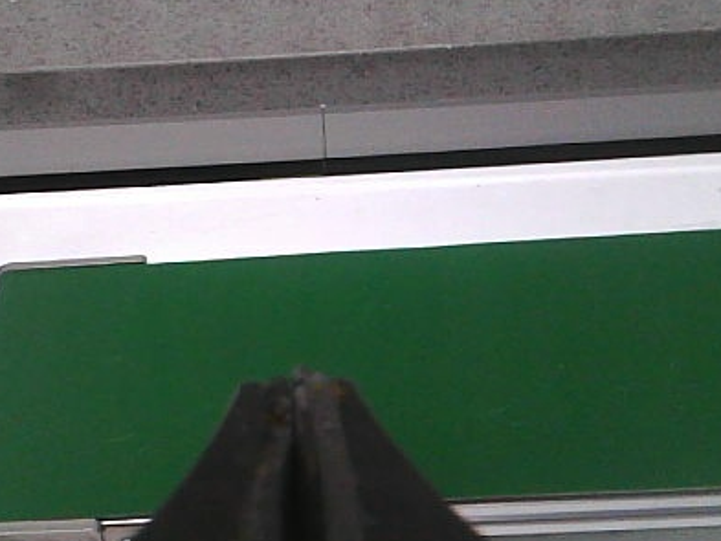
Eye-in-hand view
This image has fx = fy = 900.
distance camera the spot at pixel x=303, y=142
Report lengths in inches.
It's about 24.2 inches away.

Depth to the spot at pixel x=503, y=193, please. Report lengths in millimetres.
Its depth is about 604 millimetres.

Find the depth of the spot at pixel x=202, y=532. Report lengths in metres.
Depth: 0.078 metres.

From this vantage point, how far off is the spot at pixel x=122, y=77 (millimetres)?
Maybe 560 millimetres.

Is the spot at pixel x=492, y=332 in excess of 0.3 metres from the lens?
Yes

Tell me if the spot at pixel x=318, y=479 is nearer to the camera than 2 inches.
No

